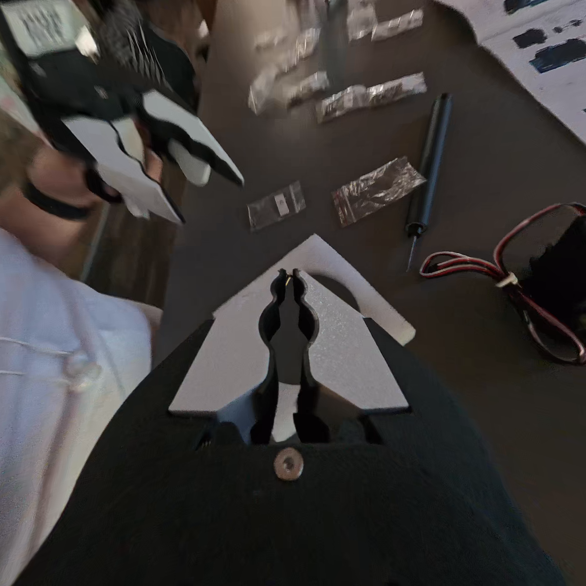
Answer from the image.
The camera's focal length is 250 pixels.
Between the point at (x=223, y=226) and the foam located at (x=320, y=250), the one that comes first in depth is the foam located at (x=320, y=250).
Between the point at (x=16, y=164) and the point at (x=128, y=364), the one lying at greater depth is the point at (x=16, y=164).
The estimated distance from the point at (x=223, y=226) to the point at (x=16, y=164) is 274.5 cm.
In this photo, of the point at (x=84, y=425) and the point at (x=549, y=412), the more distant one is the point at (x=84, y=425).
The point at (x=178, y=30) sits 415.3 cm from the camera.
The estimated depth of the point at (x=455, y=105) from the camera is 24.5 cm.
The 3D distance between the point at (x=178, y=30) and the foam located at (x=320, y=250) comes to 622.6 cm.
